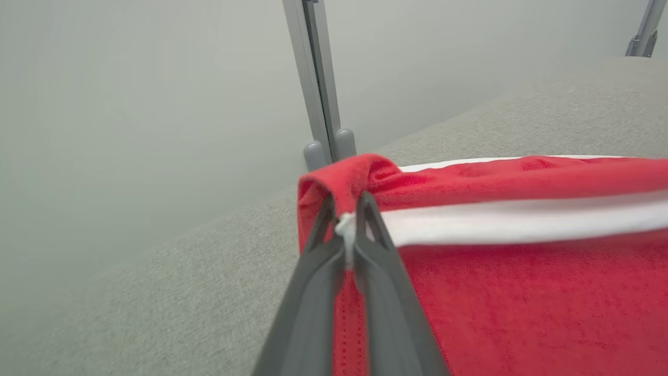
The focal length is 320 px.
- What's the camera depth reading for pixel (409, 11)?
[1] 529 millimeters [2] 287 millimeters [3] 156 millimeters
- [1] 529 millimeters
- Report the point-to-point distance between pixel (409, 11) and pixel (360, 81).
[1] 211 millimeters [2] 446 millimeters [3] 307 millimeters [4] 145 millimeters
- [4] 145 millimeters
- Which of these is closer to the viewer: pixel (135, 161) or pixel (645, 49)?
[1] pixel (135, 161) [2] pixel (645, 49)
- [1] pixel (135, 161)
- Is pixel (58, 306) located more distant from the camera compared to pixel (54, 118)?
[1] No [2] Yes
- [1] No
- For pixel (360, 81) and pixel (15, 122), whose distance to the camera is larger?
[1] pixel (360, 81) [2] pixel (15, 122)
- [1] pixel (360, 81)
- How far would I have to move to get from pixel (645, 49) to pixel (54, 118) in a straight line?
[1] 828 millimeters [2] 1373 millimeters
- [2] 1373 millimeters
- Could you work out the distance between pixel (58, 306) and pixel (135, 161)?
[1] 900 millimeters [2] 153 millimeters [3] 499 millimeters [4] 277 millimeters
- [4] 277 millimeters
